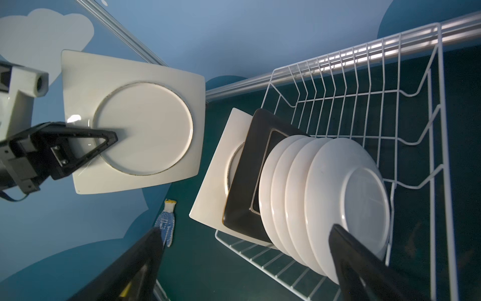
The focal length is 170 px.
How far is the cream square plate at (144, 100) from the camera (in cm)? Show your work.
True size ≈ 20.3 cm
Edges: (132, 61), (139, 187)
Size in the image = √((139 - 132)² + (187 - 61)²) = 126 px
Depth = focal length · true size / size in the image = 170 · 20.3 / 126 = 27.4 cm
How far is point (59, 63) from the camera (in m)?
0.567
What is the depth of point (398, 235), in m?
0.279
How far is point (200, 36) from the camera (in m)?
0.585
